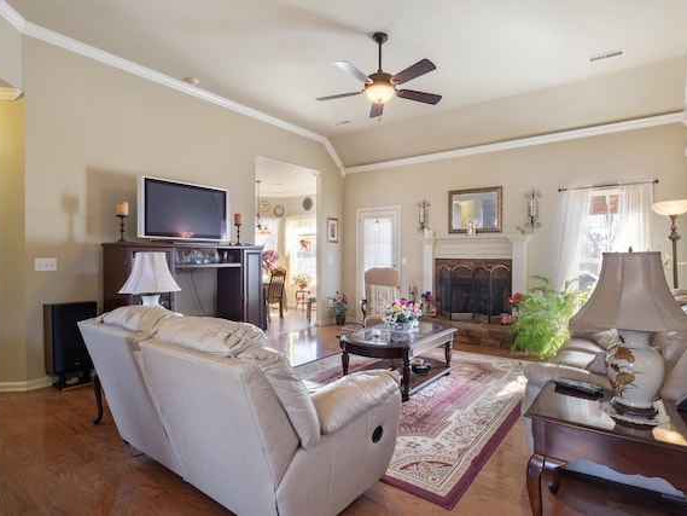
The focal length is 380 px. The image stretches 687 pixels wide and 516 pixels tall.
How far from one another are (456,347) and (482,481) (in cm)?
328

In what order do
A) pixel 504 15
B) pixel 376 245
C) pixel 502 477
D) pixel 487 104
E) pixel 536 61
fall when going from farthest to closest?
pixel 376 245 > pixel 487 104 > pixel 536 61 > pixel 504 15 > pixel 502 477

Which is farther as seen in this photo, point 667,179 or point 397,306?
point 667,179

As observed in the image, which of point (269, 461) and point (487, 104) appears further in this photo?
point (487, 104)

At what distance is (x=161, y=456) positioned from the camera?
219cm

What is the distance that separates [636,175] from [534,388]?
13.7 feet

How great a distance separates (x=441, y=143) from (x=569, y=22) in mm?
2912

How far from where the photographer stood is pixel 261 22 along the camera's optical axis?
3571mm

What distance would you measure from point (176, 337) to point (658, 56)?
5.33 m

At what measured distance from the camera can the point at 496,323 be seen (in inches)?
225

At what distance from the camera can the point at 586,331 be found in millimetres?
3709

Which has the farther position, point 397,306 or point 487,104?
point 487,104

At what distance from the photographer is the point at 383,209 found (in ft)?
23.4

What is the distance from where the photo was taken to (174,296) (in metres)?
4.35

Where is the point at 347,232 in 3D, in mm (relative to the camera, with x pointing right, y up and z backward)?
(80, 510, -7611)

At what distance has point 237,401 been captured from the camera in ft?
4.72

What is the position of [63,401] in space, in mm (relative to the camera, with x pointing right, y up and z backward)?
(-2481, -1275, -3437)

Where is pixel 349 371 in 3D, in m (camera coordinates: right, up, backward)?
(0.07, -1.24, -4.13)

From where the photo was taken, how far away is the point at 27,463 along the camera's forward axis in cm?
242

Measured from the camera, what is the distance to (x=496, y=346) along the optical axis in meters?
5.37

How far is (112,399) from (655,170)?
624 cm

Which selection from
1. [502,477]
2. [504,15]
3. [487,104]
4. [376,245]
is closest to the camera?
[502,477]

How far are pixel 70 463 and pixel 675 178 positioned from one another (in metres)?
6.65
